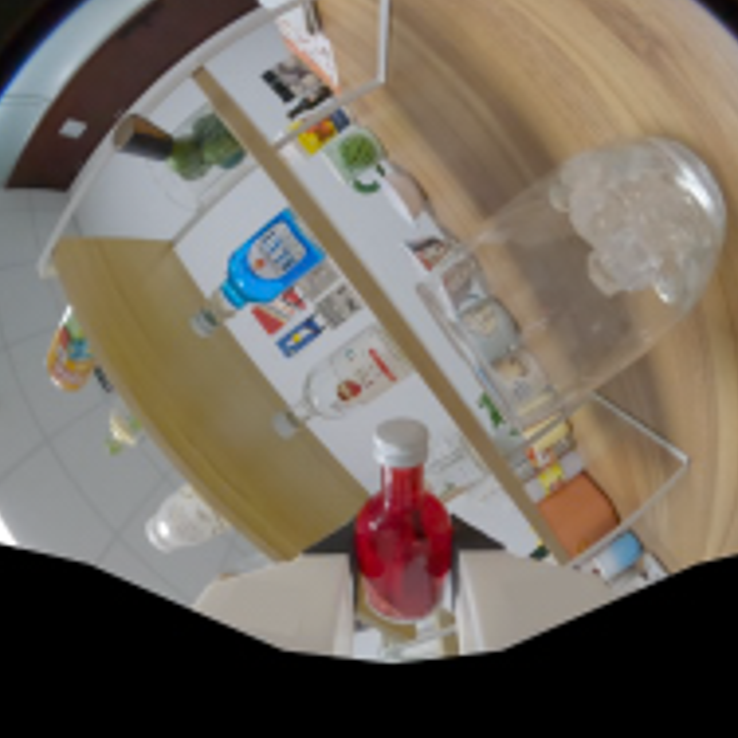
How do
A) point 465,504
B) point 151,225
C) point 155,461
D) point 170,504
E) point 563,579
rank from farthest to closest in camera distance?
point 151,225 → point 155,461 → point 465,504 → point 170,504 → point 563,579

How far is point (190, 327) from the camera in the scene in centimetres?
30.2

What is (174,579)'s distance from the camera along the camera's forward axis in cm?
130.8

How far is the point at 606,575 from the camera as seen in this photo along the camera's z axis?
485mm

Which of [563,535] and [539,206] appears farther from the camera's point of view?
[563,535]

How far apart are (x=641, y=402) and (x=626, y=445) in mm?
142

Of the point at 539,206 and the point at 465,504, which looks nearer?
the point at 539,206

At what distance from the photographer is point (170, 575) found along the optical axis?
1.305m

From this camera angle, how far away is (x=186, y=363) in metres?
0.269

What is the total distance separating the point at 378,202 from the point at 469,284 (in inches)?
76.66

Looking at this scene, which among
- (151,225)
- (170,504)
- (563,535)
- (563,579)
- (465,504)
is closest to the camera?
(563,579)

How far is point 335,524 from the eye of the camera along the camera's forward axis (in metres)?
0.312

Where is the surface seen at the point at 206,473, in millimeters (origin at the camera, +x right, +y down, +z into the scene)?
(-115, 74, 214)

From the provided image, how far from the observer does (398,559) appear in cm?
10.5

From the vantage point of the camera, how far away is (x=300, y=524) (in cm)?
26.8

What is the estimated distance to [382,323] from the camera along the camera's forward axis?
6.64 inches

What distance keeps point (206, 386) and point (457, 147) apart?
1.086 feet

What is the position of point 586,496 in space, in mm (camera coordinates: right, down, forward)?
(486, 297, 624)

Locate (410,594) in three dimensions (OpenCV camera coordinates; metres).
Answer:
(0.014, 0.087, 0.111)

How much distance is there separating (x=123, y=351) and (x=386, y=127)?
454 millimetres

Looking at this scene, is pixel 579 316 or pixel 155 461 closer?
pixel 579 316

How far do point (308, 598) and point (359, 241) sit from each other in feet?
6.429

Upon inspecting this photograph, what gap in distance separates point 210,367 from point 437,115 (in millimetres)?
328
